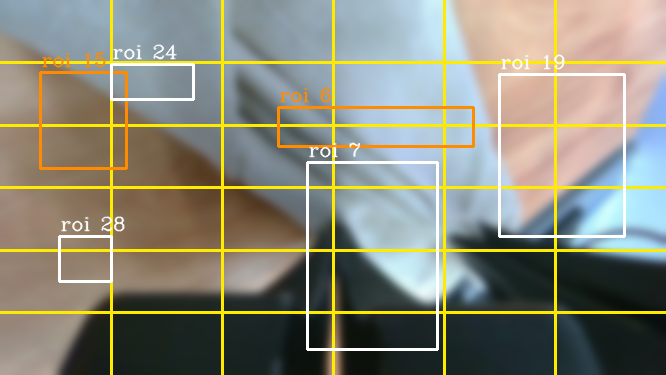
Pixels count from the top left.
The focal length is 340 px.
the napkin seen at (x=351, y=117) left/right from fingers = 6 millimeters to the right
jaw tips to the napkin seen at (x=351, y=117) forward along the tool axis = 22 millimeters
